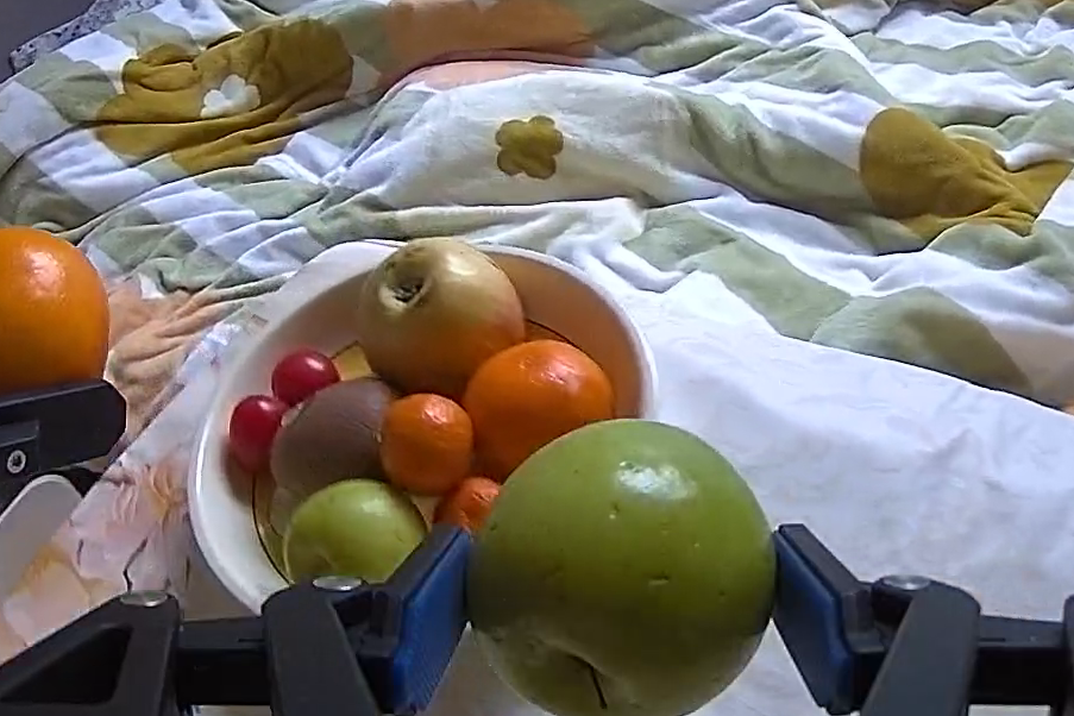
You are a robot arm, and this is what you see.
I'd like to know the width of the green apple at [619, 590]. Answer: around 0.044 m
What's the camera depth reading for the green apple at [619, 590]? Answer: around 0.116 m
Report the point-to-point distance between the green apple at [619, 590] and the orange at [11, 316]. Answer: around 0.156 m
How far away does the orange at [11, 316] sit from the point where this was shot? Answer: around 0.172 m
